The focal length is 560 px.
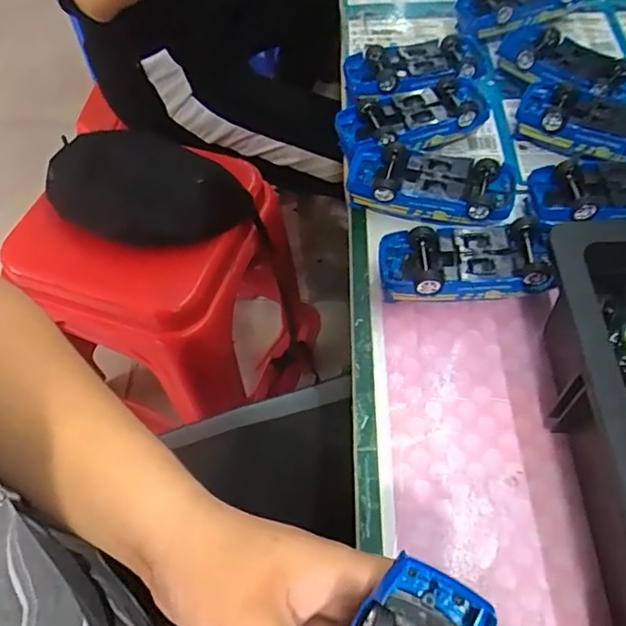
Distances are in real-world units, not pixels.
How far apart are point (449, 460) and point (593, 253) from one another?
6.37 inches

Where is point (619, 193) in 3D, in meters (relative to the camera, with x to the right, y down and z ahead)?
(0.252, -0.098, 0.460)

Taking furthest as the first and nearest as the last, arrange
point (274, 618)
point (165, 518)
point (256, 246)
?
point (256, 246) → point (165, 518) → point (274, 618)

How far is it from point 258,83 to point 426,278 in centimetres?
87.9

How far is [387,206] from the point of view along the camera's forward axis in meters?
0.459

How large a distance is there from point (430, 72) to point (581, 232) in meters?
0.276

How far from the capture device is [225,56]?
111.5 centimetres

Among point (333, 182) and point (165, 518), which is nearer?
point (165, 518)

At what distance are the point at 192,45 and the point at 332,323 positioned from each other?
2.191 ft

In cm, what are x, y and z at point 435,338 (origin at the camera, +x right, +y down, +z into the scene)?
(9.2, 1.9, 42.3)

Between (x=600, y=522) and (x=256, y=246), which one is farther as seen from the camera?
(x=256, y=246)

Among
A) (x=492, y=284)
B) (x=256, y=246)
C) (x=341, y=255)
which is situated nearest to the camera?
(x=492, y=284)

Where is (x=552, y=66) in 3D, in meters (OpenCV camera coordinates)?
(0.238, -0.246, 0.559)

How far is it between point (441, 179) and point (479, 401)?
18.5 cm

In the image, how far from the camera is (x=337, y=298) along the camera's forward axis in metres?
1.354

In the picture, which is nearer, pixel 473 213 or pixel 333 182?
pixel 473 213

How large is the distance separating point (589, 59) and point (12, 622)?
25.97 inches

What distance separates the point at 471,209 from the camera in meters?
0.442

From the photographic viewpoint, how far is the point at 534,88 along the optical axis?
1.801 feet

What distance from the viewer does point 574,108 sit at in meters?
0.526

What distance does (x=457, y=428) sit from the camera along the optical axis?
14.98 inches

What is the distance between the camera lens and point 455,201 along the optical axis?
442 millimetres

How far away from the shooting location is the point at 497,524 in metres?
0.345
